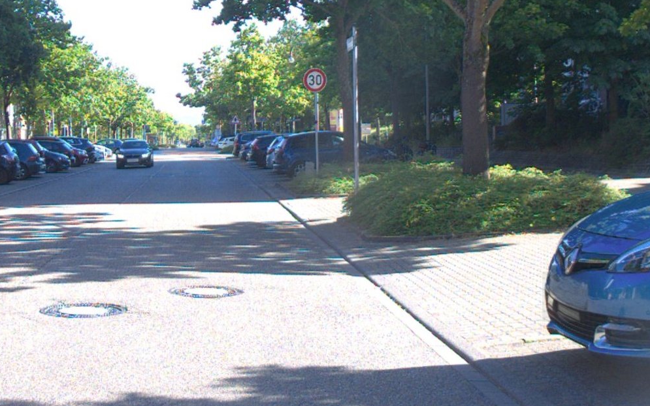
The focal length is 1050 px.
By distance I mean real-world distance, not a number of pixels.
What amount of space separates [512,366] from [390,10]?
25.8 meters

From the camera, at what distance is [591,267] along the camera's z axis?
685 centimetres

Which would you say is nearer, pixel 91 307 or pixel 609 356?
pixel 609 356

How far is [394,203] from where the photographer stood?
15878mm

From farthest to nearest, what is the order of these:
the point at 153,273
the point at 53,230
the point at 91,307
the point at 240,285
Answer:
1. the point at 53,230
2. the point at 153,273
3. the point at 240,285
4. the point at 91,307

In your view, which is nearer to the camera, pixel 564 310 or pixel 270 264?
pixel 564 310

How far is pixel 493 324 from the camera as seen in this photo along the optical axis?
29.4 ft

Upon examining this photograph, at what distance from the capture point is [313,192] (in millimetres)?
26655

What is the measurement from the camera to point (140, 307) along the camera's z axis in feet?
32.1

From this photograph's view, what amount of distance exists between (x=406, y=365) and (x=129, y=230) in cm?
1107

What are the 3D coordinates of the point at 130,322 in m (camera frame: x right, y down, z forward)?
(-1.67, 0.98, 9.02)

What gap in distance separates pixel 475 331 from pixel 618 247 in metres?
2.26

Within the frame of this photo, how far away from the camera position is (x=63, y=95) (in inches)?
2678

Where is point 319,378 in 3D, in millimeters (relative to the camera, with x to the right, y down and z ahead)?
(-43, 1098, 7040)

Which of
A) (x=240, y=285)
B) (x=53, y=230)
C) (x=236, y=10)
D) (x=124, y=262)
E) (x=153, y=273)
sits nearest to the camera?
(x=240, y=285)

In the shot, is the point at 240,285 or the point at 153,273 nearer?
the point at 240,285

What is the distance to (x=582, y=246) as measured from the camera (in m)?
6.90

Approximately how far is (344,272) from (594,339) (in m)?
5.98

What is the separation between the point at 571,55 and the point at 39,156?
2033cm

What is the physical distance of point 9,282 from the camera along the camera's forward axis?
1113 cm

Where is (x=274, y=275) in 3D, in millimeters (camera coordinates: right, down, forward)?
(-578, 786, 12112)

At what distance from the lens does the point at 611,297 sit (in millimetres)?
6425

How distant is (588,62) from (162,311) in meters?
26.3
